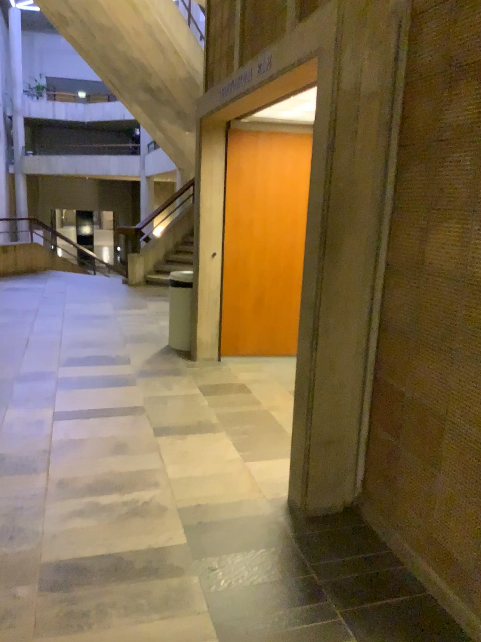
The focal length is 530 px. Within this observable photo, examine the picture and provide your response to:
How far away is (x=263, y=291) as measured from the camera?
482 cm

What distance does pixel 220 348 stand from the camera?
190 inches

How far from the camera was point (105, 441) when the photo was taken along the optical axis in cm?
313

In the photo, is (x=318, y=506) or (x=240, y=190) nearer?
(x=318, y=506)

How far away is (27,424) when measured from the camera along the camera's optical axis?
3307 mm

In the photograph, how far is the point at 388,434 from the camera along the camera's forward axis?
7.88ft

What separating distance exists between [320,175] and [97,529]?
1780mm

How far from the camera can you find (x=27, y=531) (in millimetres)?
2273

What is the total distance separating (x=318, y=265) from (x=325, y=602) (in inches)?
51.7

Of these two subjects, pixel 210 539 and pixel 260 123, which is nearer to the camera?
pixel 210 539

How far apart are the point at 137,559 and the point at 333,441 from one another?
1.00m

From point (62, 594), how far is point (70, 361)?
2.73m

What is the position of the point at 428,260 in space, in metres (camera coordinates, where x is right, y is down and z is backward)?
(0.75, -0.21, -2.11)

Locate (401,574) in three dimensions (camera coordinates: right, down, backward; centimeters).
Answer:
(65, 105, -216)

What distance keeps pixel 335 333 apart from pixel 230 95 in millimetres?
1884

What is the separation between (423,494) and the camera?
216 centimetres

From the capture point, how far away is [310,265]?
2316 mm

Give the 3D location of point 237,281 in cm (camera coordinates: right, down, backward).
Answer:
(-1, -29, -475)

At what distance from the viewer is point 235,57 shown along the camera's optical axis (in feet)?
13.2

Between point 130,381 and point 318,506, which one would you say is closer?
point 318,506

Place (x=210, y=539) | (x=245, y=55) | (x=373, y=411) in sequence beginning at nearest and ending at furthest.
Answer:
(x=210, y=539)
(x=373, y=411)
(x=245, y=55)

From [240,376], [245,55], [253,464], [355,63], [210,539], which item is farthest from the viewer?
[240,376]

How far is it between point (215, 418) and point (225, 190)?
6.63 ft
